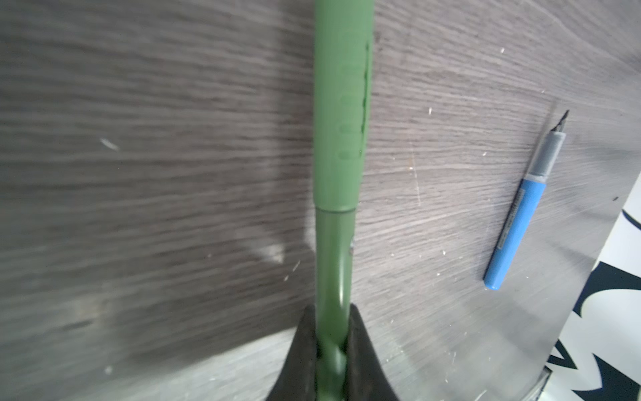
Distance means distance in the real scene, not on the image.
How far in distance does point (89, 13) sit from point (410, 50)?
87 millimetres

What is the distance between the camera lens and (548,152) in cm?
14.5

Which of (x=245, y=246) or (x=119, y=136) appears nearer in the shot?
(x=119, y=136)

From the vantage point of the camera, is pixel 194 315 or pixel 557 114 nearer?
pixel 194 315

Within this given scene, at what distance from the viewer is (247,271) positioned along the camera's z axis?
0.077 m

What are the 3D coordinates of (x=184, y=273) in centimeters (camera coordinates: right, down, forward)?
(-4.4, 2.3, 6.7)

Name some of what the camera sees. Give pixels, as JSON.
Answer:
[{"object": "dark green pen", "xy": [335, 250]}]

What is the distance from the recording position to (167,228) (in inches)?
2.42

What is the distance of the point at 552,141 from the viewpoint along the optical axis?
0.144 m

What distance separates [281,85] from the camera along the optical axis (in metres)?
0.064

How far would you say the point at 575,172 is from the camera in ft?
0.662

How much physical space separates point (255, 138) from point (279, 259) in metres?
0.041

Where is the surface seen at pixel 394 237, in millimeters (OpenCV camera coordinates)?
(32, 21, 109)

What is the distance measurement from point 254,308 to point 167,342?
0.027m

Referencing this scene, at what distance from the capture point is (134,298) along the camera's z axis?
0.063 m

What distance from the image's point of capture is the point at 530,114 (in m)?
0.134

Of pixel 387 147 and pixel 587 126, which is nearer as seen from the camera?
pixel 387 147

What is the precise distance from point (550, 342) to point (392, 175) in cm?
53.6
